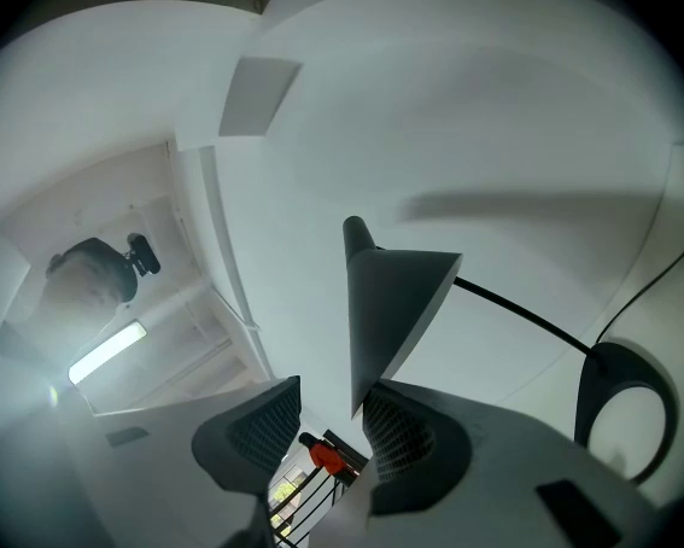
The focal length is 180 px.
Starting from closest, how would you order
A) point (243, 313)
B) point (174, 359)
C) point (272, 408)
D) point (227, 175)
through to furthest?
1. point (272, 408)
2. point (227, 175)
3. point (243, 313)
4. point (174, 359)

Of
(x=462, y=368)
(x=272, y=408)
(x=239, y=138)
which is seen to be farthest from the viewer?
(x=239, y=138)

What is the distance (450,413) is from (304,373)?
1242 mm

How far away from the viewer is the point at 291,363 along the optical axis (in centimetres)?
117.1

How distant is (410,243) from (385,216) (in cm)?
7.1

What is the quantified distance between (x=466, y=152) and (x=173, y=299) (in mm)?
2408

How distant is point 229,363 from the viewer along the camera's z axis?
2.714 m

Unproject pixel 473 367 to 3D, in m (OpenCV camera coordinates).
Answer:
(0.311, 0.212, 0.345)

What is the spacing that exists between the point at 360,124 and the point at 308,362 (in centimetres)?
104.7

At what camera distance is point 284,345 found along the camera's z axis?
1.080m

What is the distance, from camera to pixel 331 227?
1.460 feet

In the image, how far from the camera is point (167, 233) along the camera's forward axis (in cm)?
122.8

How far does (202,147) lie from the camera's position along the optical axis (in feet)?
1.981

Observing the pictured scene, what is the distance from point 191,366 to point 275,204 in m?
3.019

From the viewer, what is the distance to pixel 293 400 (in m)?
0.090

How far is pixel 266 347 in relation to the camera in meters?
1.426

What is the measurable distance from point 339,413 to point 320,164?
1405mm

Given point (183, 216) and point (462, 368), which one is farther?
point (183, 216)

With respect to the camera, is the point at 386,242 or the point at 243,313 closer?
the point at 386,242

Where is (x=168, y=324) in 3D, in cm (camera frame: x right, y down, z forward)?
(-206.6, 56.5, 159.8)

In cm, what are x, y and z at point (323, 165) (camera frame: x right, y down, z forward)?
(-3.8, -24.3, 38.0)

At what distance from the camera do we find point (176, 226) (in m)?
1.277

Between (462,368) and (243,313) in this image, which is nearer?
(462,368)
